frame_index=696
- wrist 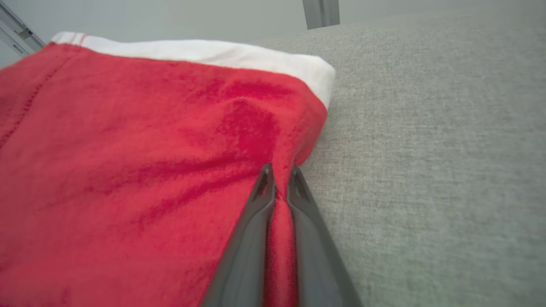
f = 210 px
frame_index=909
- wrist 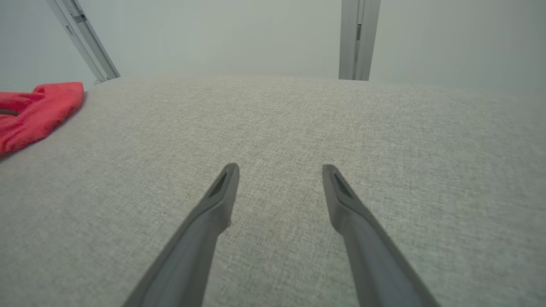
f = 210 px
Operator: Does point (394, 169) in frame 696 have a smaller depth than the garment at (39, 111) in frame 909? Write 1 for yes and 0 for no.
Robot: 1
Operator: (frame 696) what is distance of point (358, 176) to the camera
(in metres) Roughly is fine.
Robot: Approximately 0.09 meters
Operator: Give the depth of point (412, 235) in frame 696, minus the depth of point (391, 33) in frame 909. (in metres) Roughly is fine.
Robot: -0.37 meters
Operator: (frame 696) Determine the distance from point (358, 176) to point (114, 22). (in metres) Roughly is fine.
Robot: Approximately 0.82 meters
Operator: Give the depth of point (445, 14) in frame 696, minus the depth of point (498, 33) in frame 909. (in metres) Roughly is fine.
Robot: -0.21 meters
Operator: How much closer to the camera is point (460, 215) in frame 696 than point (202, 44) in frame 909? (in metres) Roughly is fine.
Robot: 0.58 meters
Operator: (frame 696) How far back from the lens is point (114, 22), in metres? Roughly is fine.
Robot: Approximately 0.60 meters
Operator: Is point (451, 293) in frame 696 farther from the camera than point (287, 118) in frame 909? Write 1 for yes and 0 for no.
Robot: 0
